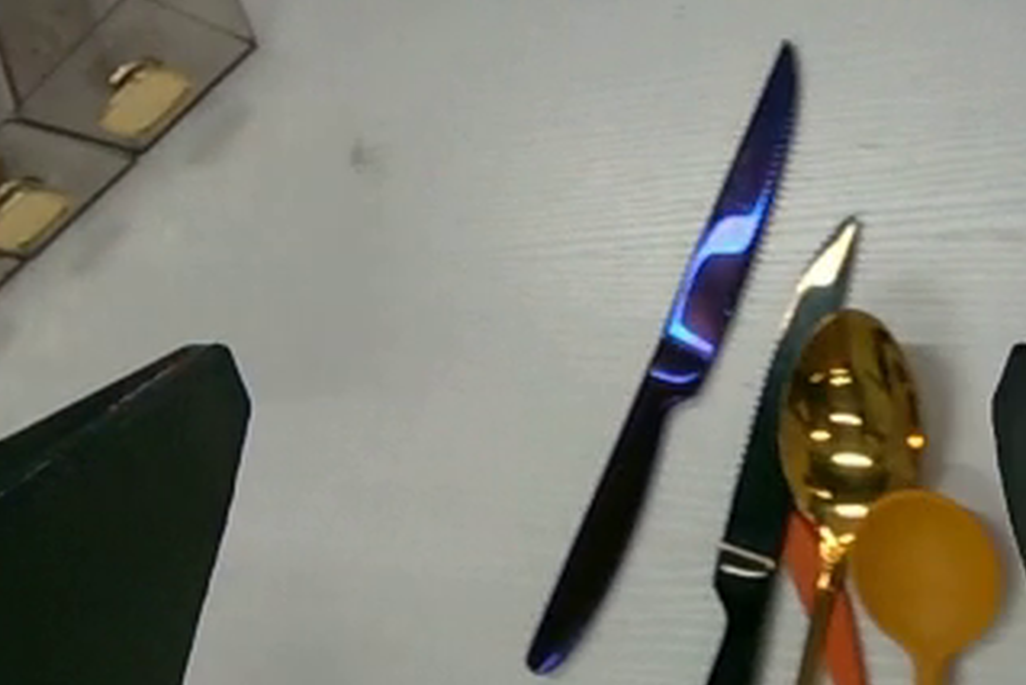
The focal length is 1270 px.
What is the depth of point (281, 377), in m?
0.49
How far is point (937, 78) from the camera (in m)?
0.38
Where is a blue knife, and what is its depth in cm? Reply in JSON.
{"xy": [686, 316], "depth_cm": 40.1}
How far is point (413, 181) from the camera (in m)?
0.47
